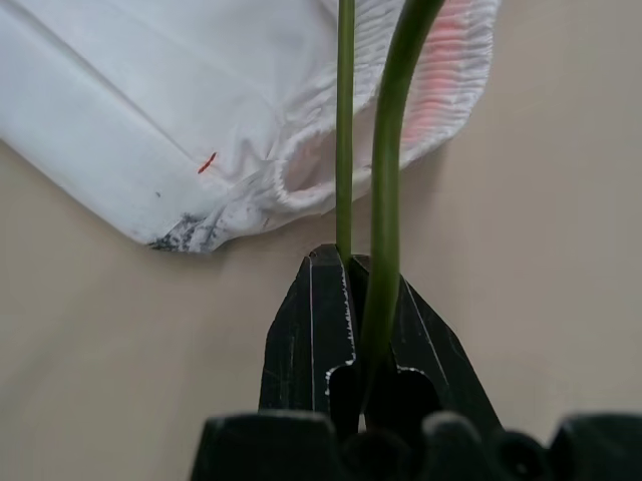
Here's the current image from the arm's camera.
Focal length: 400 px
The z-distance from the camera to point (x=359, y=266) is 3 inches.
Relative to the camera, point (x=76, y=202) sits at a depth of 5 inches.
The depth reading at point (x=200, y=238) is 5 inches.
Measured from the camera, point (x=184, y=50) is 6 inches away.
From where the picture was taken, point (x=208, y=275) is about 5 inches away.
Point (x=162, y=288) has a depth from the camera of 5 inches.
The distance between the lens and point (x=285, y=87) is 6 inches.
